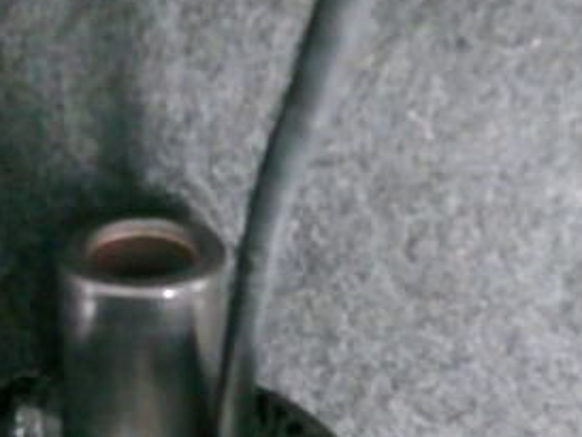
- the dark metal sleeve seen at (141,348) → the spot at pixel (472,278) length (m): 0.075
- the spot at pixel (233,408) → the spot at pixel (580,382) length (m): 0.081
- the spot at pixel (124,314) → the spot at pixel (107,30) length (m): 0.047
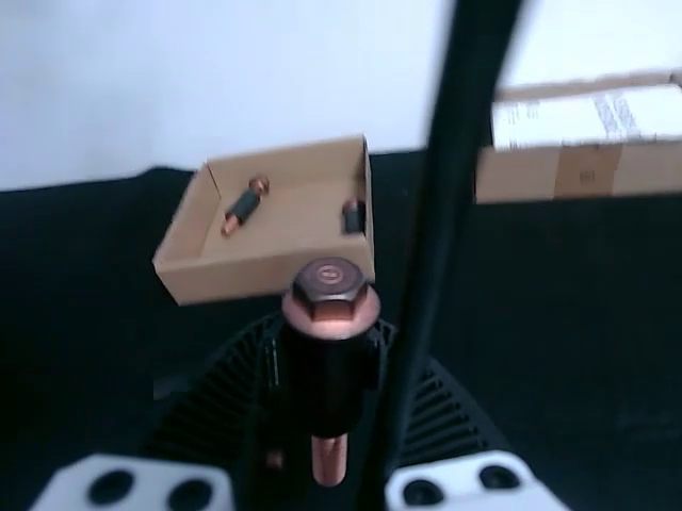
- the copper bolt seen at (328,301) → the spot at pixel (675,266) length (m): 0.280
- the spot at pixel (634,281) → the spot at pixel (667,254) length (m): 0.031
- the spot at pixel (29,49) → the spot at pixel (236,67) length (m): 0.194
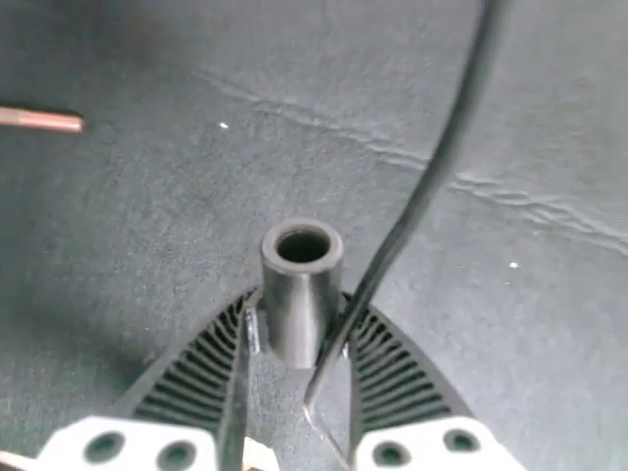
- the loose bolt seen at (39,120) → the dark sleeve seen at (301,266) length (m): 0.247
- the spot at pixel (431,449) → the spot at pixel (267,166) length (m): 0.234
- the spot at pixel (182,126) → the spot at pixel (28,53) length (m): 0.101
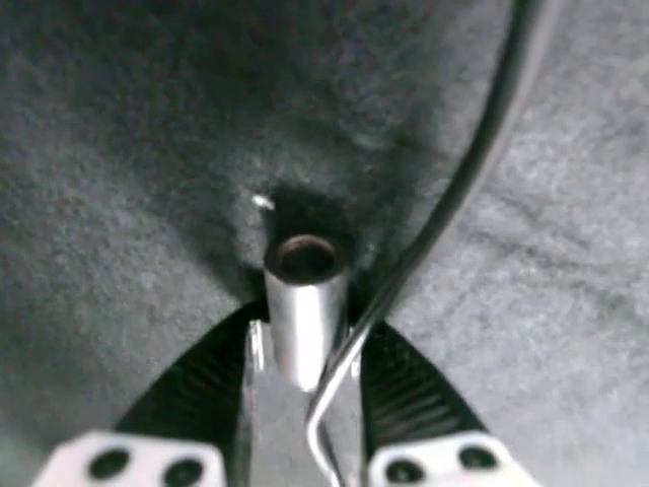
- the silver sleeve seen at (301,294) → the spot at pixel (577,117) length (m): 0.066
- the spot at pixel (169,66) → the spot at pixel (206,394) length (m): 0.069
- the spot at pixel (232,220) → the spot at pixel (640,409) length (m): 0.130
